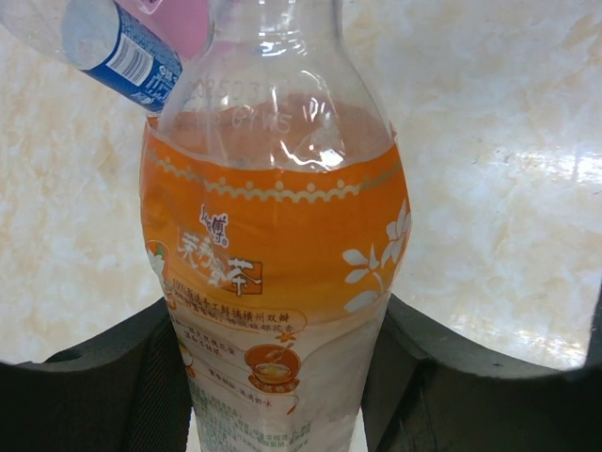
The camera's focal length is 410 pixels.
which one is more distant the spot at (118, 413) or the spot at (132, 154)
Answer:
the spot at (132, 154)
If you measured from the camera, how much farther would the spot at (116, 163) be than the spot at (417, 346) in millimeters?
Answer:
approximately 337mm
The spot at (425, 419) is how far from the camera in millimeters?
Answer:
approximately 78mm
